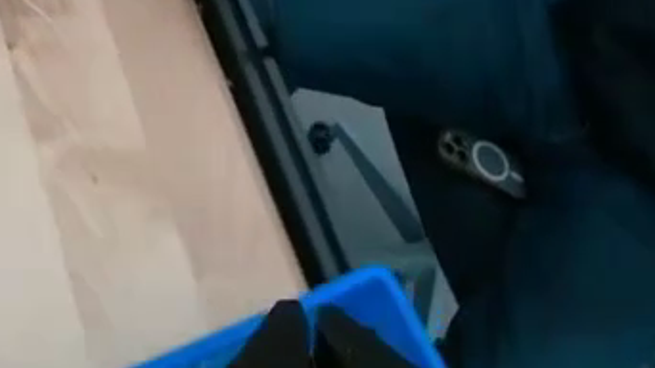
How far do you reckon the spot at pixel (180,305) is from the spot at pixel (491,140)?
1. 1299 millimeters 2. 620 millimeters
2
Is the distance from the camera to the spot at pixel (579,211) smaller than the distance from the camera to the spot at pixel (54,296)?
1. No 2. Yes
1
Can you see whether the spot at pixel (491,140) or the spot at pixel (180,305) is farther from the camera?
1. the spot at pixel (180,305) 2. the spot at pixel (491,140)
2
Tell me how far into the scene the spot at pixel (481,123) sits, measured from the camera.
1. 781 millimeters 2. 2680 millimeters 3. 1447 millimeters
1
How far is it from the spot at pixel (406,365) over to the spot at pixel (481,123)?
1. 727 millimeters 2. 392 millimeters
1
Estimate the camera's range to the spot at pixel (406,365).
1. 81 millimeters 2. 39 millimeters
1
